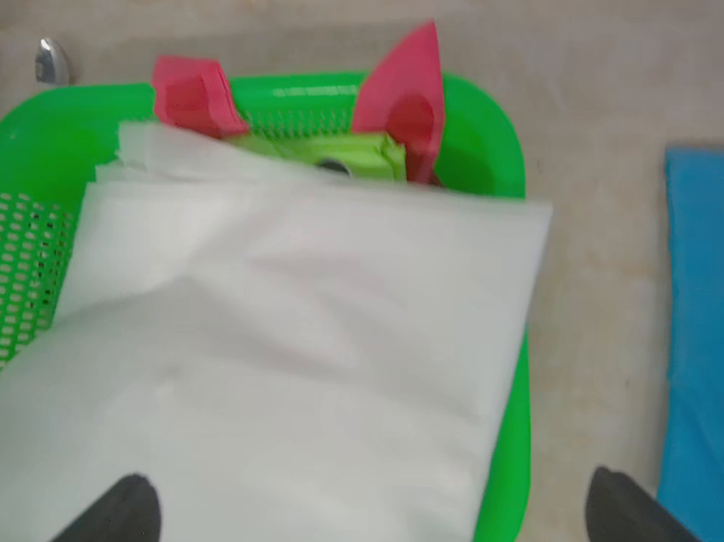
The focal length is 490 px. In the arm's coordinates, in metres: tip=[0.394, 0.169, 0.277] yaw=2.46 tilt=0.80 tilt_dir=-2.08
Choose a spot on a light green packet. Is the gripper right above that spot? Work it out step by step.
Light green packet: at (351, 158)
Going straight down, the gripper lands at: (432, 424)
Offset right in the image ≈ -0.051 m
Offset up in the image ≈ 0.142 m
Image right, in the arm's axes = (cos(yaw), sin(yaw)) = (cos(2.46), sin(2.46)) = (-0.777, 0.630)
Image up, in the arm's axes = (-sin(yaw), cos(yaw)) = (-0.630, -0.777)
Move = offset right × image right + offset up × image up = -0.051 × (-0.777, 0.630) + 0.142 × (-0.630, -0.777) = (-0.050, -0.142) m
New position = tip + move = (0.394, 0.169) + (-0.050, -0.142) = (0.344, 0.027) m
Distance to move = √((-0.050)² + (-0.142)²) = 0.151 m
Lined up (within 0.02 m)? 0.151 ≥ 0.02, so no
